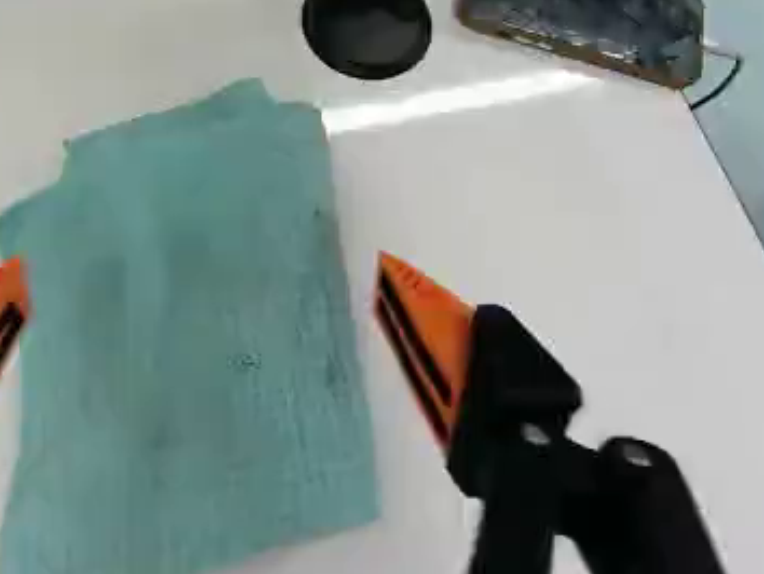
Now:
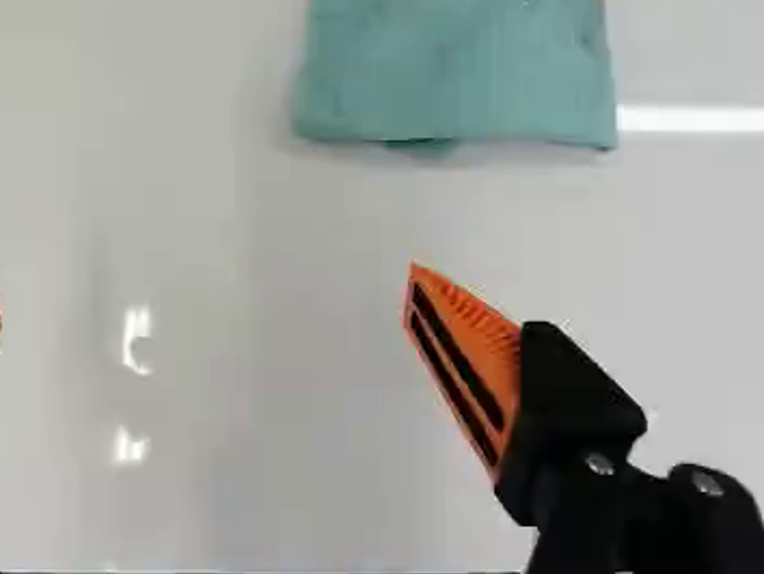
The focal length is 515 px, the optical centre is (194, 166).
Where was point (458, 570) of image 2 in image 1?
out of view
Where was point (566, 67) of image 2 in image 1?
[309, 437]
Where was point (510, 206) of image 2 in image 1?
out of view
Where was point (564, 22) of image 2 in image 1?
[299, 374]
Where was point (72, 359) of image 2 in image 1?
out of view
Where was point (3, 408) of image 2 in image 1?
out of view
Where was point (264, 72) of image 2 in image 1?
out of view
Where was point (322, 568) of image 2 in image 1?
out of view
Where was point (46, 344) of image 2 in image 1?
out of view
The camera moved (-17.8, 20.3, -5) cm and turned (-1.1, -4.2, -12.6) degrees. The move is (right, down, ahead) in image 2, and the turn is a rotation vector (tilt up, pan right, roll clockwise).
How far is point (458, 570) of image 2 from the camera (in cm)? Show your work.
Same point in image 1: out of view, so can't triangulate
Depth ≈ 25.0 cm
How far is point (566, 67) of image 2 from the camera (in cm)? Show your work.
Same point in image 1: (309, 437)
Lens distortion: small
Corrected for the turn = (309, 437) rotated by (1.1, 4.2, 12.6) degrees = (286, 451)
Parallax in y = 451 - 67 = 384 px
Pixels from centre = 451 - 166 = 285 px
Depth = (focal length × move down - pixels from centre × move ahead) / parallax = (515 × 20.3 - 285 × (-5)) / 384 = (10454.5 - (-1425)) / 384 = 11879.5 / 384 = 30.9 cm
